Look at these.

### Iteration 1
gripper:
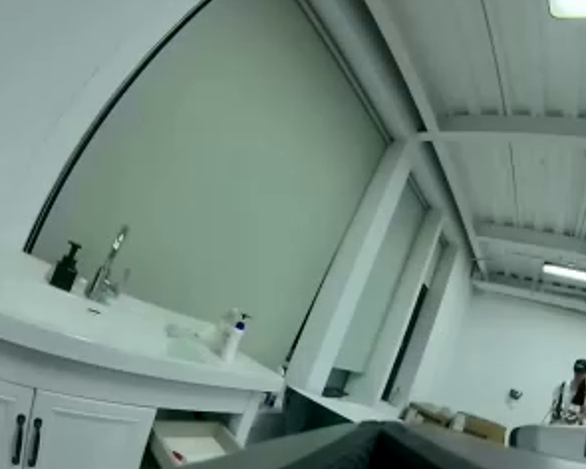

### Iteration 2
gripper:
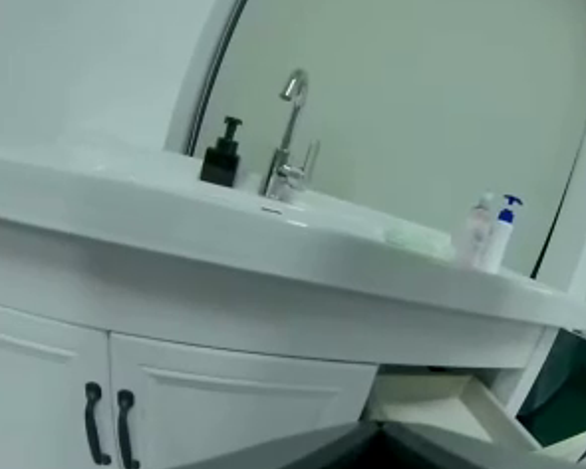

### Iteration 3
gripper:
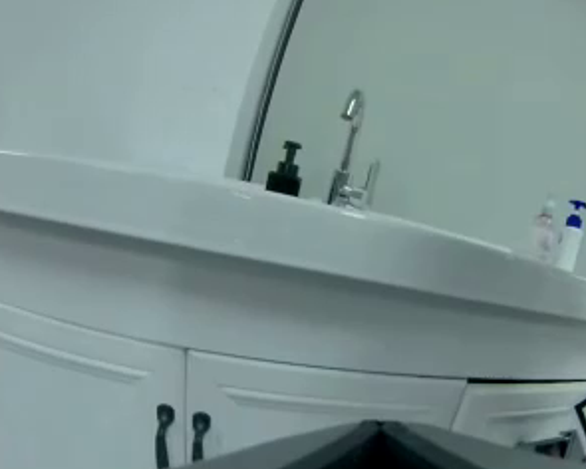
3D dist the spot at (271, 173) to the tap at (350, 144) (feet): 0.6
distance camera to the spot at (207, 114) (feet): 2.3
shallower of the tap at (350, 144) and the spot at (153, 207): spot at (153, 207)
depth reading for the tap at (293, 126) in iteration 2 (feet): 2.1
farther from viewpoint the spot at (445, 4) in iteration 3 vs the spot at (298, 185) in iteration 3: spot at (445, 4) in iteration 3
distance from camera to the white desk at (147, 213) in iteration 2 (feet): 0.7
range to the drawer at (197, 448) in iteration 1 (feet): 2.6
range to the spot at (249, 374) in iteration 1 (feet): 2.8
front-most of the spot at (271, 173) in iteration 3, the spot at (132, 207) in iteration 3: spot at (132, 207) in iteration 3
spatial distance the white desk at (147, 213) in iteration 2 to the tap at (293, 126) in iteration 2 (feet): 1.6
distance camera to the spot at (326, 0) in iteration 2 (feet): 2.7
